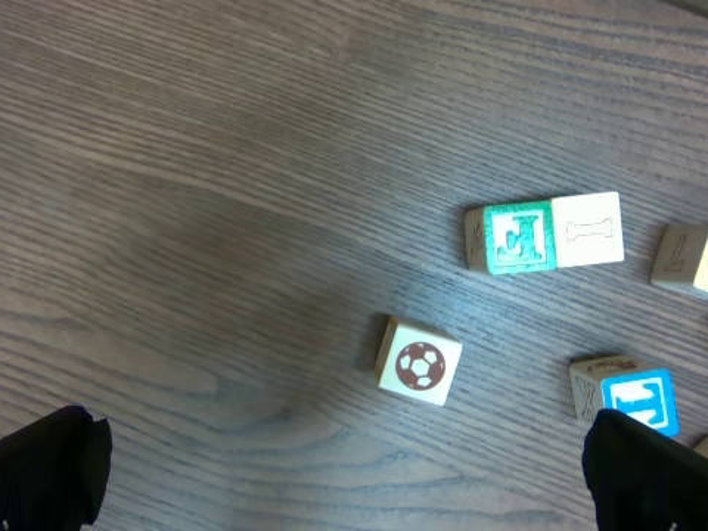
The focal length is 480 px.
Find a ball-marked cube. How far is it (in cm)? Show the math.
Position in the image: (418, 360)
Endpoints: (381, 350), (455, 371)
Size in pixels = sqrt((455 - 381)**2 + (371 - 350)**2) = 77 px
Real size ~ 3.3 cm
Depth = focal length * real size / size in pixels = 480 * 3.3 / 77 = 20.6 cm
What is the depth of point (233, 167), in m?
0.241
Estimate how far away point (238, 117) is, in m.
0.240
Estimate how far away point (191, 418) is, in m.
0.243
